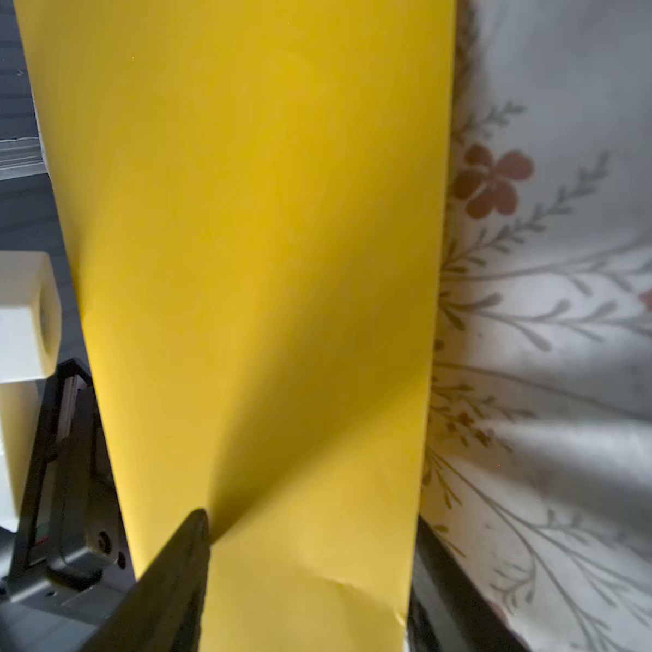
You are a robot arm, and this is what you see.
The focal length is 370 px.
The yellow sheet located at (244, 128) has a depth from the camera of 7.1 cm.
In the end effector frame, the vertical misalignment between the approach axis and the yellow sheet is 8.7 cm up.
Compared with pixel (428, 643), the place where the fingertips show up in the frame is higher.
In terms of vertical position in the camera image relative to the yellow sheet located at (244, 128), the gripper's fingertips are further down.
